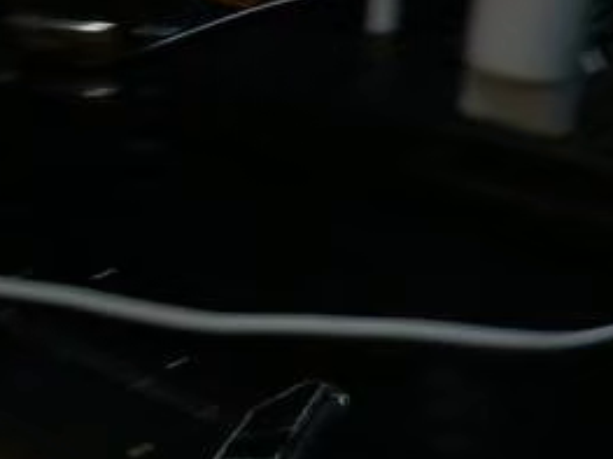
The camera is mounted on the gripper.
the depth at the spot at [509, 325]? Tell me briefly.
258 mm from the camera.
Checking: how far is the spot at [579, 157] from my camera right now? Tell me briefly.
It's 279 mm away.
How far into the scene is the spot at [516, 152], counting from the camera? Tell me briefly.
288 mm, roughly.
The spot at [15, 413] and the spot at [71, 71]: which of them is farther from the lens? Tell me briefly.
The spot at [71, 71] sits farther back.
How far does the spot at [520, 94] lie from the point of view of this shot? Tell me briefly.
Estimated at 280 mm.
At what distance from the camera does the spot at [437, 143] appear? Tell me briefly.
Roughly 304 mm.
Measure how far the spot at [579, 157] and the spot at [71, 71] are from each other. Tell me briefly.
212 mm
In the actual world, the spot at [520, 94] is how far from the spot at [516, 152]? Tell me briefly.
It's about 18 mm.
